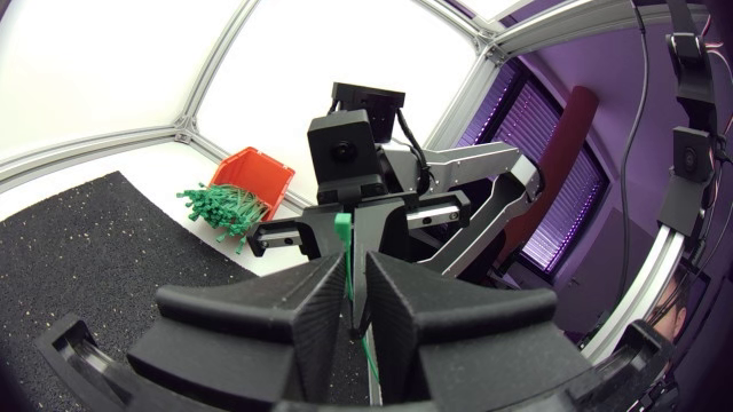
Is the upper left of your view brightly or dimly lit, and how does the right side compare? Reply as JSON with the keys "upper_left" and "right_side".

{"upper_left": "bright", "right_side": "dimmer"}

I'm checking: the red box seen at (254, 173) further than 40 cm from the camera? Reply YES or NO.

YES

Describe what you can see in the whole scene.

Black gripper jaws fill the foreground, and another robot arm with a black gripper and a camera faces them, with a thin green strip between the two. To the left, a red-orange bin full of green ties or strips lies near a dark speckled mat, in front of white panels in a metal frame. On the right is a purple-lit room with a window covered by blinds.

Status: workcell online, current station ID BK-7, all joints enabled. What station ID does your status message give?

The station ID is BK-7.

